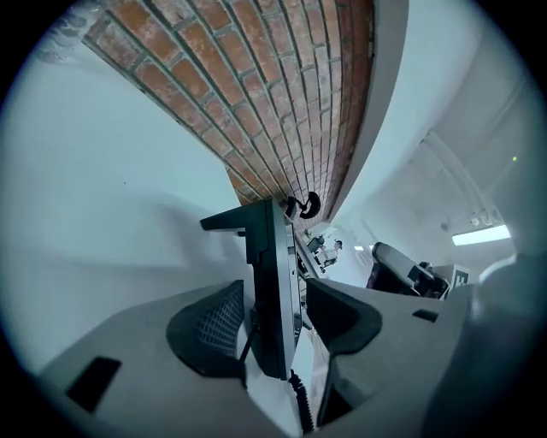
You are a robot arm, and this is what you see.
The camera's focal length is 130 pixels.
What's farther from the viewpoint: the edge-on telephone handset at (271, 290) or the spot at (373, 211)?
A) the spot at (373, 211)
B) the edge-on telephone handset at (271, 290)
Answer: A
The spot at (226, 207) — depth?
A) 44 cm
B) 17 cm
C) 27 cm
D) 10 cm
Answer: C
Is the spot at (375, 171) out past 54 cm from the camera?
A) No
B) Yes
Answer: B
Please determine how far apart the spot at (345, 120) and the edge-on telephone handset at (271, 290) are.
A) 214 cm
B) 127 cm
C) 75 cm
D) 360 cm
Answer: C
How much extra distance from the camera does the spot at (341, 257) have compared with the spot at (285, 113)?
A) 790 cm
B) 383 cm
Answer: B
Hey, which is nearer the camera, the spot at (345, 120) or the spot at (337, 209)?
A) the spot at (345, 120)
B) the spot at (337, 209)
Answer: A
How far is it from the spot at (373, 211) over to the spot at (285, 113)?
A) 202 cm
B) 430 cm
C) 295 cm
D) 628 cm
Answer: C
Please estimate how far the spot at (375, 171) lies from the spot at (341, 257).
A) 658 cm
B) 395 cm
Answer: B
